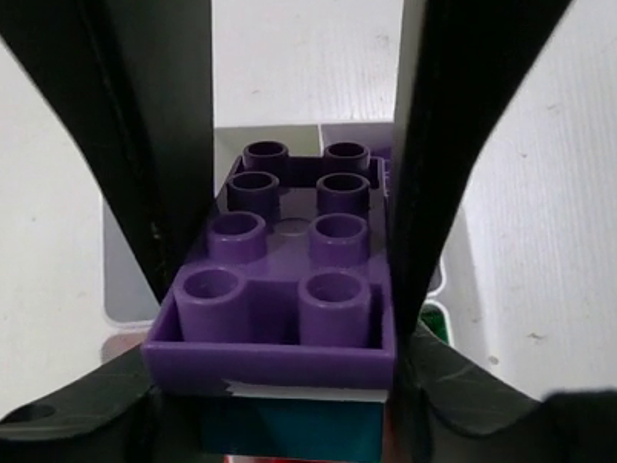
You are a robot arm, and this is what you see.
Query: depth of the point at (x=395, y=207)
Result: About 3.4 inches from the camera.
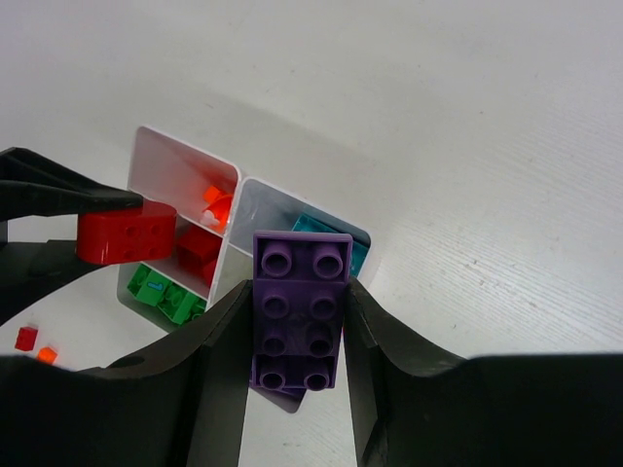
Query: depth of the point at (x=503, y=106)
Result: About 13.8 inches from the camera.
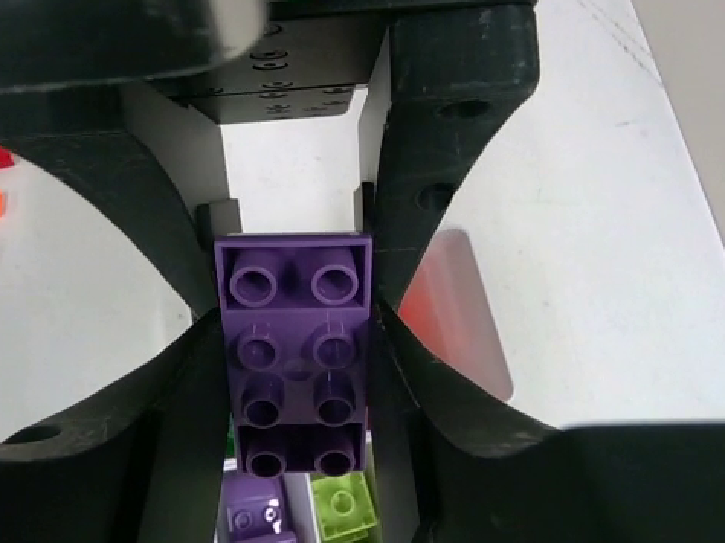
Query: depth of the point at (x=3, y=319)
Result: About 14.3 inches from the camera.
